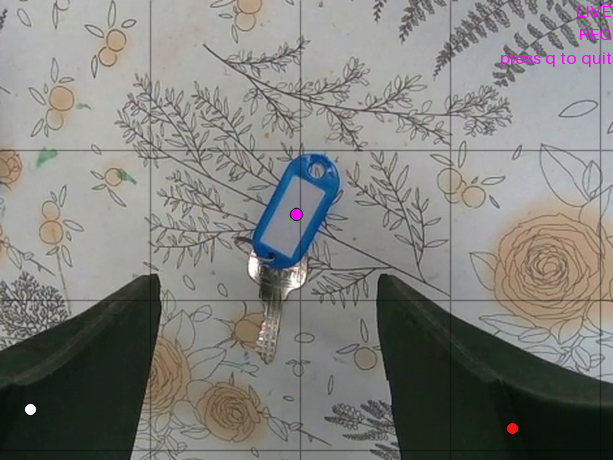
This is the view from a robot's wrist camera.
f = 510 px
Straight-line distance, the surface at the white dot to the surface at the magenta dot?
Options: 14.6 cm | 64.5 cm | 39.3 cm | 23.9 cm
14.6 cm
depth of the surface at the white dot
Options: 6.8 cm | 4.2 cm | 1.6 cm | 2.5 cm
6.8 cm
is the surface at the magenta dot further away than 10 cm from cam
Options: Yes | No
Yes
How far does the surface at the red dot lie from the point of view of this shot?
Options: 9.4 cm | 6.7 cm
6.7 cm
